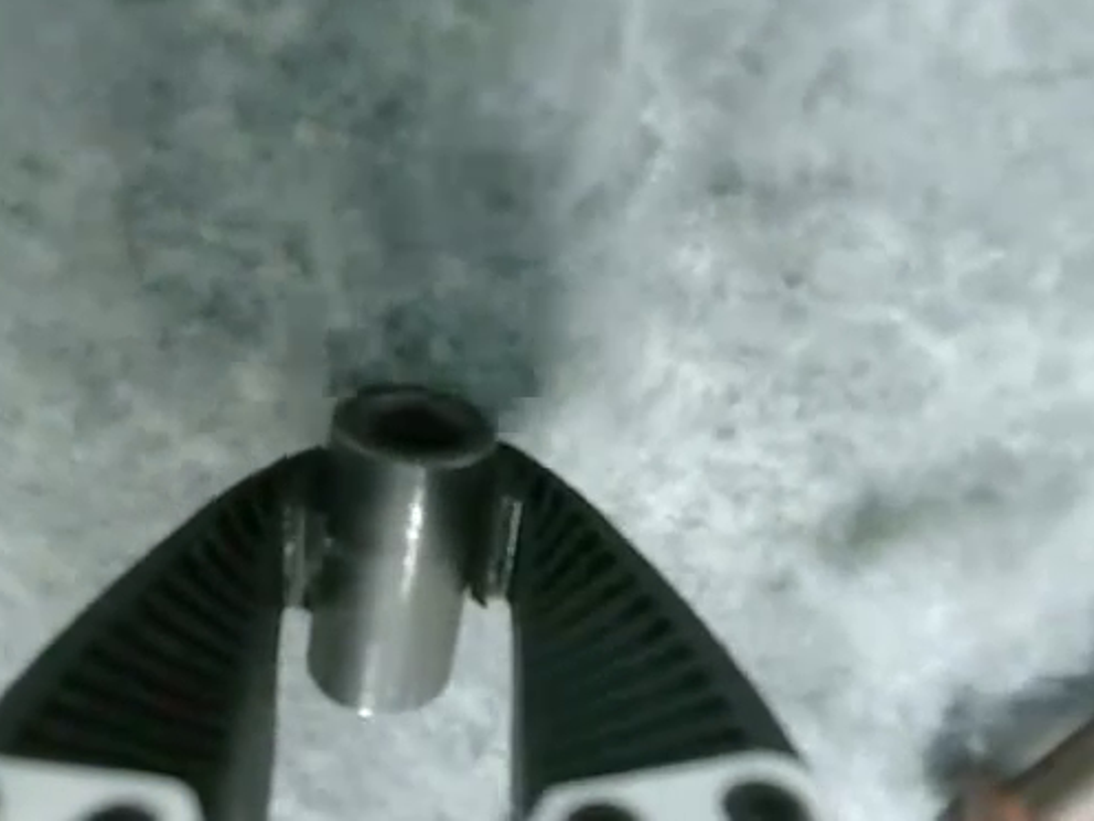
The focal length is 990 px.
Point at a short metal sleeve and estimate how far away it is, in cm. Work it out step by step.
Location: (389, 585)
Edges: (373, 713), (412, 386)
Size in pixels = √((412 - 373)² + (713 - 386)²) = 329 px
Real size ≈ 3.8 cm
Depth = focal length · real size / size in pixels = 990 · 3.8 / 329 = 11.4 cm
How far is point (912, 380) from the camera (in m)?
0.124
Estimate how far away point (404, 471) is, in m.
0.107
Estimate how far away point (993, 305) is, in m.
0.120
